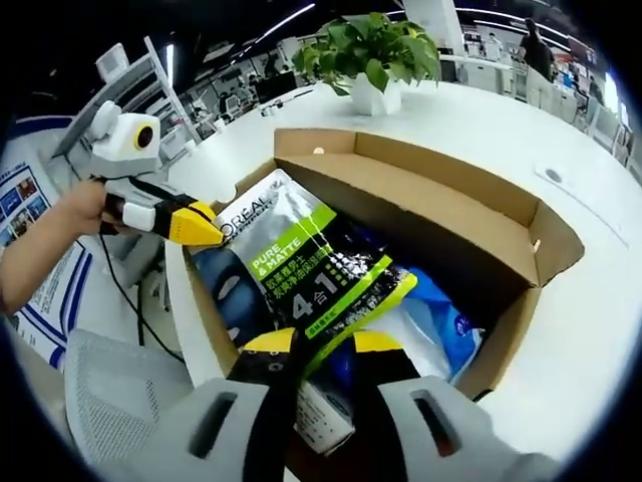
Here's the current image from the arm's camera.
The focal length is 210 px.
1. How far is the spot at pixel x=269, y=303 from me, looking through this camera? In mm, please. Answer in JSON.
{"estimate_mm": 137}
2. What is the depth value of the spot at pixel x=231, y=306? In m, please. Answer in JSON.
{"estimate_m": 0.142}
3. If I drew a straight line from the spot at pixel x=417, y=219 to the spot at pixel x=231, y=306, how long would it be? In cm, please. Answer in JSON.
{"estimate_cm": 14.6}
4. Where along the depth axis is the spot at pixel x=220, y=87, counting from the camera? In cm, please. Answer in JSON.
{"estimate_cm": 445.1}
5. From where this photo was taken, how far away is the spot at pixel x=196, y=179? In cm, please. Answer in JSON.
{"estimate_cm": 62.1}
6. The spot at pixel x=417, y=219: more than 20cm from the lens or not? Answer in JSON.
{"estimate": false}
